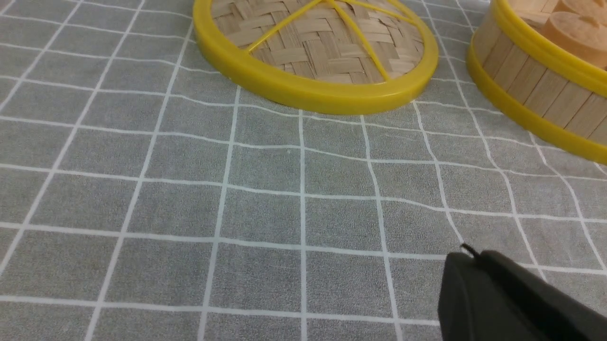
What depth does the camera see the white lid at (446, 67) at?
This photo doesn't show any white lid.
Locate the lid with one point.
(313, 45)
